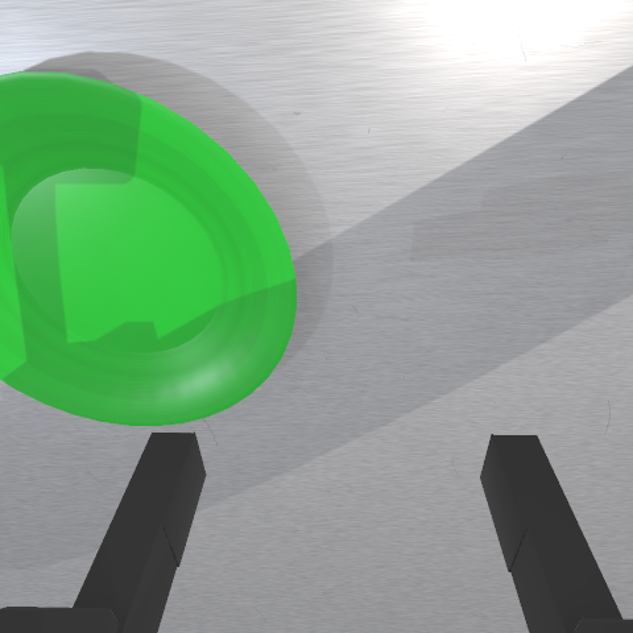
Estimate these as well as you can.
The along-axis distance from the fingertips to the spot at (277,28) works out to one hundred thirteen millimetres.
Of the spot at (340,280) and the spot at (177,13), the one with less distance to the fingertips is the spot at (340,280).
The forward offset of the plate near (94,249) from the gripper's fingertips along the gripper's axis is one hundred six millimetres.
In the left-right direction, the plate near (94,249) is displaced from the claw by one hundred seventeen millimetres left.
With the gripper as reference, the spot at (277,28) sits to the left.
